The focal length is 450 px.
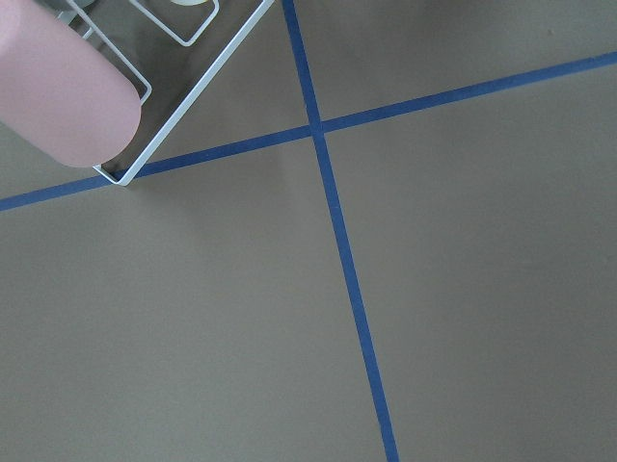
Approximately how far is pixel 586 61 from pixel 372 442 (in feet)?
1.185

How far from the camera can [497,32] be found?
1.216 ft

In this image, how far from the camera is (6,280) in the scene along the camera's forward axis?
0.387 meters

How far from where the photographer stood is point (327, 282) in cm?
37.5

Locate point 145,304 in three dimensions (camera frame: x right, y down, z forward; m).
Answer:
(-0.139, 0.060, 0.381)

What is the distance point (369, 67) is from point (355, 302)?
197 millimetres

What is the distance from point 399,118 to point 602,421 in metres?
0.298

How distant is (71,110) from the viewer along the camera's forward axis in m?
0.273

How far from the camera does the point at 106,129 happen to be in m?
0.298

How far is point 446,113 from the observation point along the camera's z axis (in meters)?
0.372

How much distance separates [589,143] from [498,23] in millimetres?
124

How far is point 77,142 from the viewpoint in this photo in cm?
29.2

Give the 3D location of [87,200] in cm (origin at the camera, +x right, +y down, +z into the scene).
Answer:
(-19.0, -2.8, 38.5)

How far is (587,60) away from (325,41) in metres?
0.216

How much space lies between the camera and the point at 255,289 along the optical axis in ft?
1.238

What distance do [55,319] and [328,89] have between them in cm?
30.4

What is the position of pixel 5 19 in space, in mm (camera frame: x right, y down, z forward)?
(-153, -108, 224)

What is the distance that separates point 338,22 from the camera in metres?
0.377
